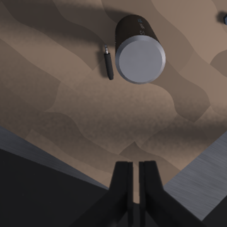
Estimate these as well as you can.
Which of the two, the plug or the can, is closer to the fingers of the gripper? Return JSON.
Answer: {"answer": "can"}
